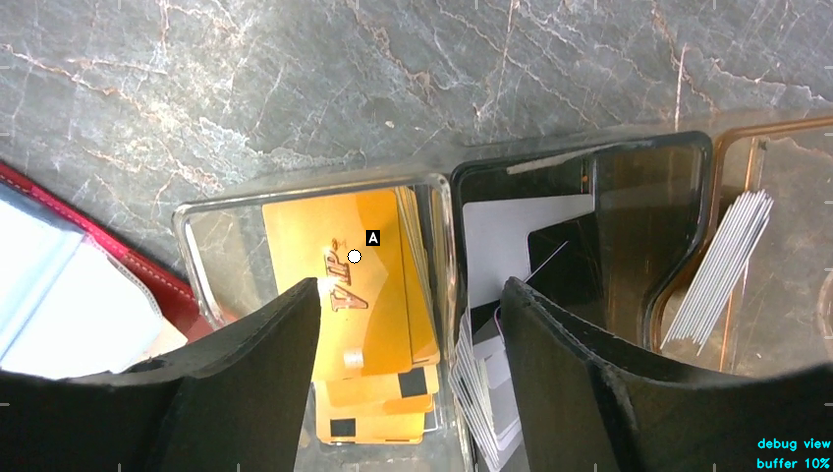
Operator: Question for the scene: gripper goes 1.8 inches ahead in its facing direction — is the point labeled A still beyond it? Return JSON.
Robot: {"estimate": false}
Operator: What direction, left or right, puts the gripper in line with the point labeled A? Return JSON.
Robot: {"estimate": "left"}
